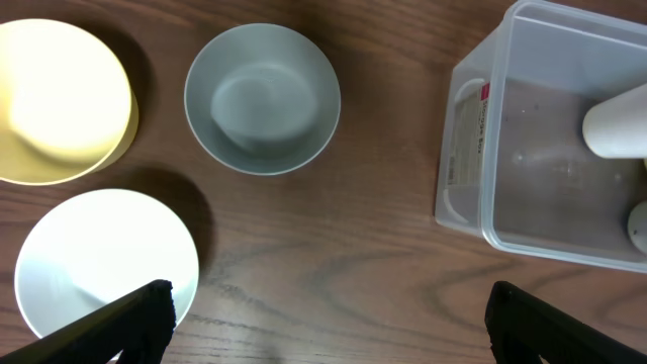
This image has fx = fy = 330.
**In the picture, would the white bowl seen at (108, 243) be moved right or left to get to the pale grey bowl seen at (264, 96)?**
Right

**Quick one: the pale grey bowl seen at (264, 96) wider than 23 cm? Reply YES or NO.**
NO

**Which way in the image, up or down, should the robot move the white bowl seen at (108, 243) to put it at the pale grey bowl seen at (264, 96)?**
Up

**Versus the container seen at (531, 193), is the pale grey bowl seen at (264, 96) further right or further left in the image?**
Left

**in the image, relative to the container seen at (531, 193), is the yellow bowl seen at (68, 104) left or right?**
Left

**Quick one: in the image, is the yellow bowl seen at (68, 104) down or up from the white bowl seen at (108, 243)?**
Up

